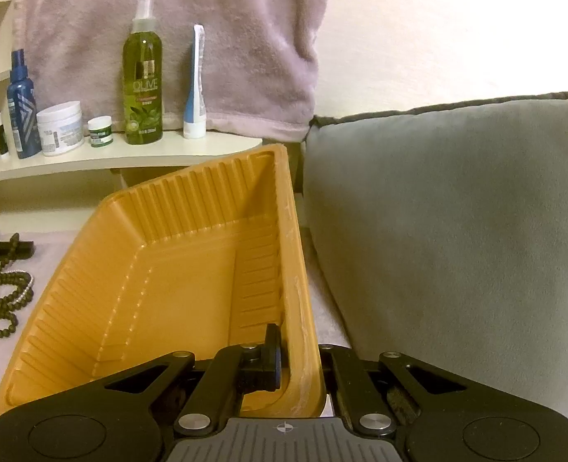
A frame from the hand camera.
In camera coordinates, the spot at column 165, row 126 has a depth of 363 mm.
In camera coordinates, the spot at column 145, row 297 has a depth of 233 mm.
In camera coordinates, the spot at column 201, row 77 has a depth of 336 mm.
